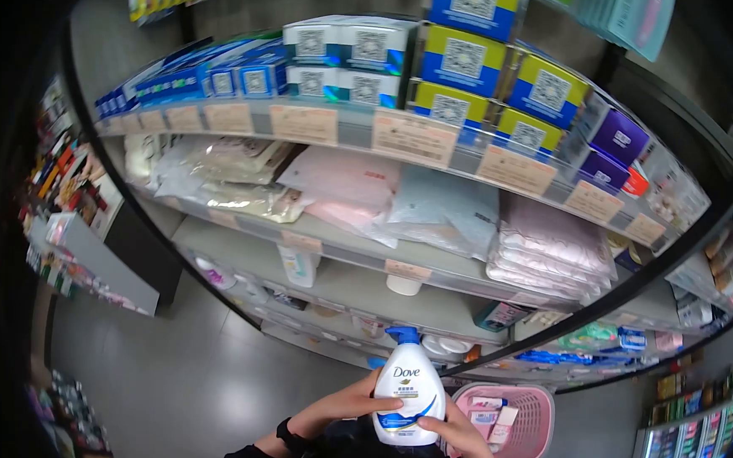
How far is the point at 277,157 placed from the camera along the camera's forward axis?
0.913 feet

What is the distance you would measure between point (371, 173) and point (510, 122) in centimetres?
15.8

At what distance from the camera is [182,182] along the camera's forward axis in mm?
336

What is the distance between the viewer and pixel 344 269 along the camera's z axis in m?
0.54

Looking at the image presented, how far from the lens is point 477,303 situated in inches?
19.73

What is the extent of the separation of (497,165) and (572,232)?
0.18 metres

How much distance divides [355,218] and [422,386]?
0.26 meters

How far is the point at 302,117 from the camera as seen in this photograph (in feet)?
0.57

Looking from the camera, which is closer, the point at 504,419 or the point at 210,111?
the point at 210,111

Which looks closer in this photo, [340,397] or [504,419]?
[340,397]

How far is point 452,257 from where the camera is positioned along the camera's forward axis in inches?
12.27

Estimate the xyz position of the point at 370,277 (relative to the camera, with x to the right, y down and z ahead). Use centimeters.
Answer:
(0.8, 10.1, 53.4)

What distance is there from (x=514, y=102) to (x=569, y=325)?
358 mm

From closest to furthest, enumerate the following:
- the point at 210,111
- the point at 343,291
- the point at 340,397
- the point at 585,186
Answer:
1. the point at 585,186
2. the point at 210,111
3. the point at 340,397
4. the point at 343,291

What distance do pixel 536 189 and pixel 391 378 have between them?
0.33m

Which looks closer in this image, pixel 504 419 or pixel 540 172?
pixel 540 172

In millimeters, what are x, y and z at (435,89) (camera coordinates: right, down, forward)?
(42, -89, 142)

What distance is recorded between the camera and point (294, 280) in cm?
50.0

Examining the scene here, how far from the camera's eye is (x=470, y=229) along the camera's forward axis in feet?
0.87

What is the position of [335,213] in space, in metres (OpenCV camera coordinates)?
(-0.039, -0.020, 0.324)

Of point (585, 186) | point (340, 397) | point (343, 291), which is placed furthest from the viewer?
point (343, 291)

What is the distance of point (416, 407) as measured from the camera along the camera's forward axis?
298 millimetres

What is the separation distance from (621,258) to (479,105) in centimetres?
44.5
